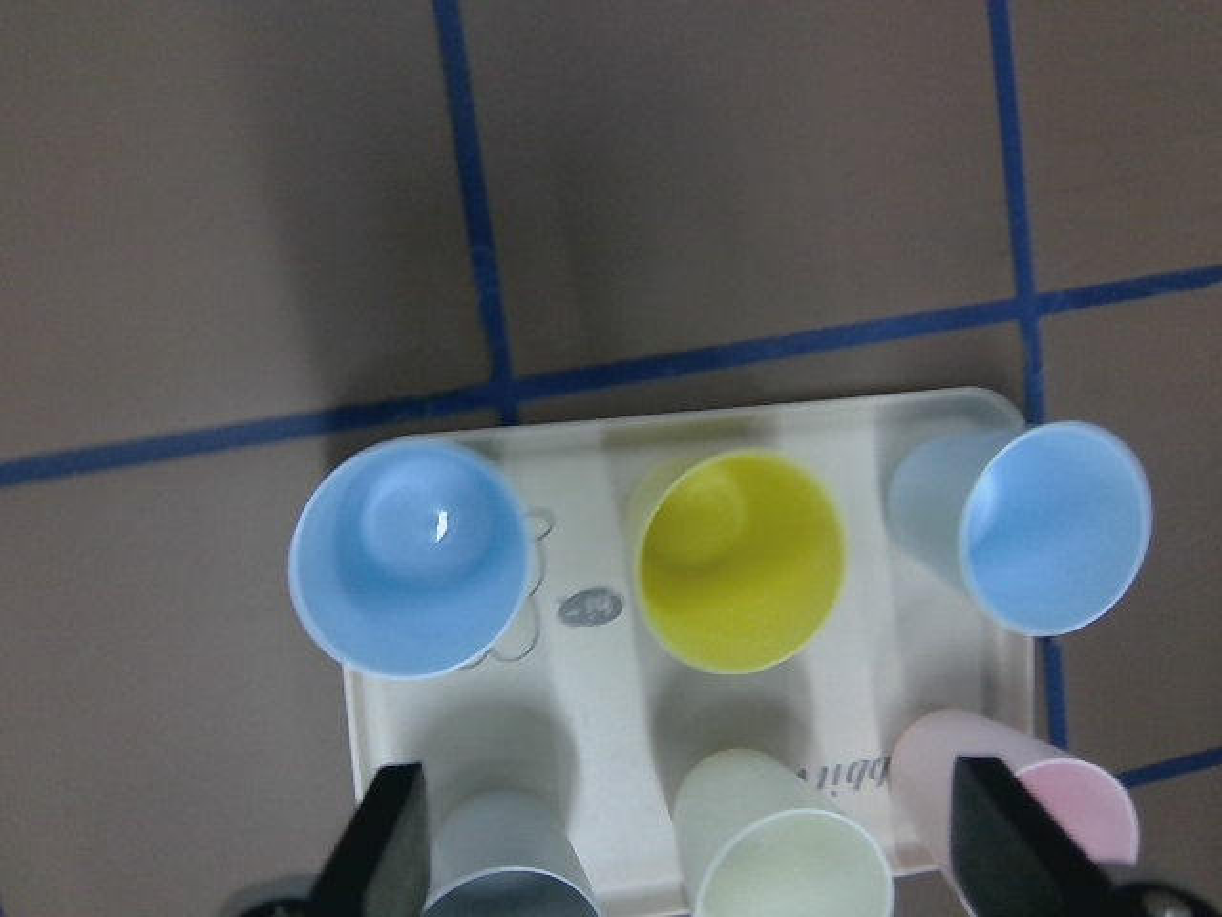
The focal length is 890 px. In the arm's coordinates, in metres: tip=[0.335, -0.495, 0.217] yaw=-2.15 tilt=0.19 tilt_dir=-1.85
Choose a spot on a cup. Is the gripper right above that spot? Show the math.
Cup: pixel (1033, 516)
Going straight down, the gripper lands at: (558, 569)
Gap right in the picture ≈ 0.195 m
Gap up in the picture ≈ 0.018 m
Picture right, in the arm's axes = (cos(yaw), sin(yaw)) = (cos(-2.15), sin(-2.15)) = (-0.547, -0.837)
Picture up, in the arm's axes = (-sin(yaw), cos(yaw)) = (0.837, -0.547)
Move = gap right × picture right + gap up × picture up = 0.195 × (-0.547, -0.837) + 0.018 × (0.837, -0.547) = (-0.092, -0.173) m
New position = tip + move = (0.335, -0.495) + (-0.092, -0.173) = (0.243, -0.668) m
Length of the move = √((-0.092)² + (-0.173)²) = 0.196 m
Lined up (within 0.02 m)? 0.196 ≥ 0.02, so no
